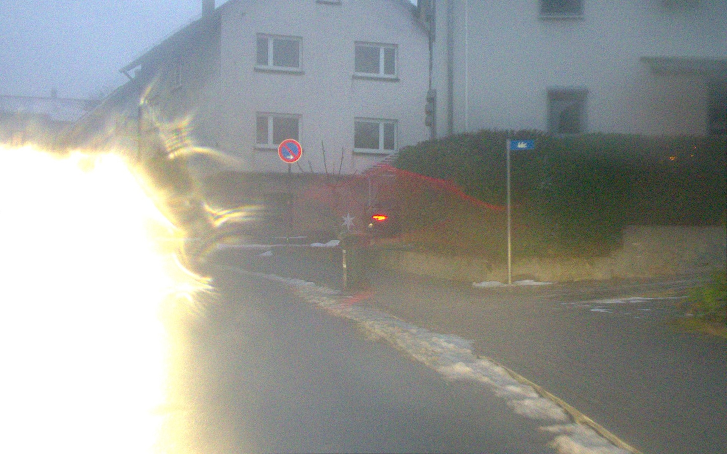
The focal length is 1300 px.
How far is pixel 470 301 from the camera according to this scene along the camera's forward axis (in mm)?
18451

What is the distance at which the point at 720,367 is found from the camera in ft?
35.4

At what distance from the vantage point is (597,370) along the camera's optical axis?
36.3 feet

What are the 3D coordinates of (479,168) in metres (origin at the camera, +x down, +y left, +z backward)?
(-0.88, -1.95, -21.47)

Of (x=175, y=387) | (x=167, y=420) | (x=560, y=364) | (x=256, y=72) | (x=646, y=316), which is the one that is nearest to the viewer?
(x=167, y=420)

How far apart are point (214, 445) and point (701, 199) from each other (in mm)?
14303

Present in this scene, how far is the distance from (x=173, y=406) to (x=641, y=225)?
12.6 m

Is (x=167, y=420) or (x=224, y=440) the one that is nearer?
(x=224, y=440)

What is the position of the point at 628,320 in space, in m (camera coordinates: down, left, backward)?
(1.10, -3.00, -14.57)

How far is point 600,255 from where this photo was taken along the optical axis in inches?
822

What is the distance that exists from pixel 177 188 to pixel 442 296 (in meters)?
29.6

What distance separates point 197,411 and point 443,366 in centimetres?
320

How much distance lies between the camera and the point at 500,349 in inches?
516

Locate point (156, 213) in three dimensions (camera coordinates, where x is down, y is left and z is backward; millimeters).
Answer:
(-319, 7750, -49296)

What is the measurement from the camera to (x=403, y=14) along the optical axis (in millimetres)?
51248

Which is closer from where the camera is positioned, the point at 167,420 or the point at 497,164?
the point at 167,420

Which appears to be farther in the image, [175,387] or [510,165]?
[510,165]

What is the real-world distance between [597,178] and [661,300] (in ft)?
13.7

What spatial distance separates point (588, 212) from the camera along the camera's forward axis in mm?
20718

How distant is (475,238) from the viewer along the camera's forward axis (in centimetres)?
2194

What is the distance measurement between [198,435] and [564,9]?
63.3 ft

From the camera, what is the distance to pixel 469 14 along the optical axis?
26.4 meters

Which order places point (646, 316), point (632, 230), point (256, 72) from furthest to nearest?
point (256, 72), point (632, 230), point (646, 316)
